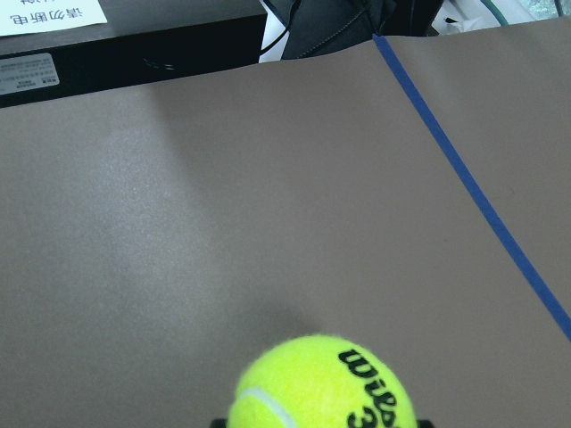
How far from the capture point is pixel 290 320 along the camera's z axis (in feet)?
0.657

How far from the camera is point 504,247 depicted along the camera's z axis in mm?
251

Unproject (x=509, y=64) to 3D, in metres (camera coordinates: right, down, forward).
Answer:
(0.188, -0.124, 0.345)

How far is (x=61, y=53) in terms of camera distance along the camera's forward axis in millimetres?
297

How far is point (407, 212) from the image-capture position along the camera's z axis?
0.247 metres

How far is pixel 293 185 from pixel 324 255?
0.046 m

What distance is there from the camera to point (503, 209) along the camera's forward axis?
0.265 metres

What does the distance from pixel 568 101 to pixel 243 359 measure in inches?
13.17

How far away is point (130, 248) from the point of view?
20.2 centimetres

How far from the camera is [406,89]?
0.303 meters

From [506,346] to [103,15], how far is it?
1.177 ft

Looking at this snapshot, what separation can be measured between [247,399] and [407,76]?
0.260 meters

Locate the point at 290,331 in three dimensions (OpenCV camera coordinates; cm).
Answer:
(0.2, 5.7, 19.8)

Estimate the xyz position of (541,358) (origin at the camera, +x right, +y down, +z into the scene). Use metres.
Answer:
(0.137, 0.079, 0.220)

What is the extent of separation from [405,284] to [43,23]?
314 millimetres

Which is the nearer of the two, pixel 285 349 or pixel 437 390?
pixel 285 349

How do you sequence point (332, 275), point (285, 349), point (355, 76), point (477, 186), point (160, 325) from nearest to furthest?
point (285, 349), point (160, 325), point (332, 275), point (477, 186), point (355, 76)

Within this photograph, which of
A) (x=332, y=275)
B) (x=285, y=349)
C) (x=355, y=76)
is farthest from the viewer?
(x=355, y=76)

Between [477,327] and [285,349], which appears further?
[477,327]

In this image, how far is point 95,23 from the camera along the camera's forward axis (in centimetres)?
31.4

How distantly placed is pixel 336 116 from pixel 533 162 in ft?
0.482

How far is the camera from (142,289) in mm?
194

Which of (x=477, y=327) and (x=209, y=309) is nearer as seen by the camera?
(x=209, y=309)
